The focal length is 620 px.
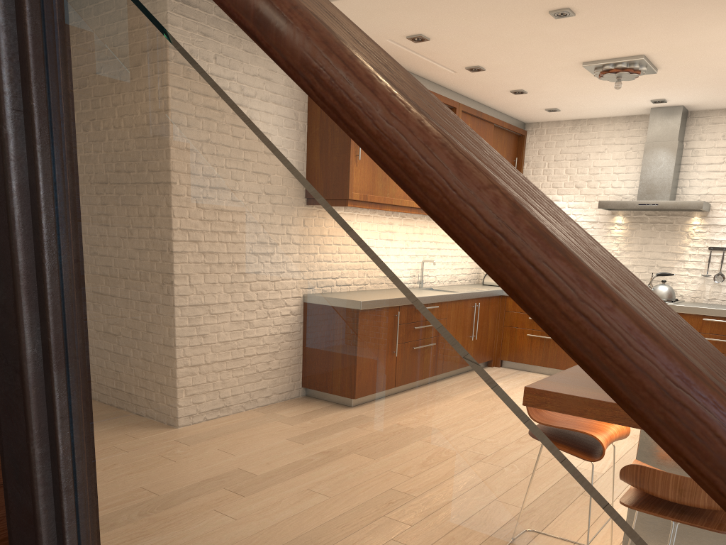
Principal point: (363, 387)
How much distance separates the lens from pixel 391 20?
4.07 meters

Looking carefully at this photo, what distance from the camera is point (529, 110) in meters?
6.57

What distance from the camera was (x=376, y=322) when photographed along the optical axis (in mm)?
452

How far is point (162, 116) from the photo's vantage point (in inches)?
21.9

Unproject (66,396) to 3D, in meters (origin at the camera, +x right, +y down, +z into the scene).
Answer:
(-0.36, 0.01, 0.74)

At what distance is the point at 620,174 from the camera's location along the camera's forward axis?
6744 millimetres

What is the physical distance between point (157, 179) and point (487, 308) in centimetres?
657

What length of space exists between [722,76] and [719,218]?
1.65 metres

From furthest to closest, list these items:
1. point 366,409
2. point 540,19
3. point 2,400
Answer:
point 540,19, point 2,400, point 366,409

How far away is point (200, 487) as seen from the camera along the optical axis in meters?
0.61

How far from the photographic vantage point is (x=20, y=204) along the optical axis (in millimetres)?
681

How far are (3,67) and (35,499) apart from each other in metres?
0.48

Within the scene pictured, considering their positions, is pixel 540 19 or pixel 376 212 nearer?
pixel 540 19

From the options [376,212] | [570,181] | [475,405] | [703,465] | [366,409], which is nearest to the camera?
[703,465]

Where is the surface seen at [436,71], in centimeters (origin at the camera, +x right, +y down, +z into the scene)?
(62, -268, 523)

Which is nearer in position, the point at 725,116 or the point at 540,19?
the point at 540,19

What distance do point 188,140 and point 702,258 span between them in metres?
7.01

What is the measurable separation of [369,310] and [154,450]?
1.05 ft

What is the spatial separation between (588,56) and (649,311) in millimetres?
5174

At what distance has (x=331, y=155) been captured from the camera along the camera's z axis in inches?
193

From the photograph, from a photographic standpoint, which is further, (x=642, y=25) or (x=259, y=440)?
(x=642, y=25)

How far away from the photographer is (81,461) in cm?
75

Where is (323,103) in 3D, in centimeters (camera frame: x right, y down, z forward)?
(-2, -18, 39)
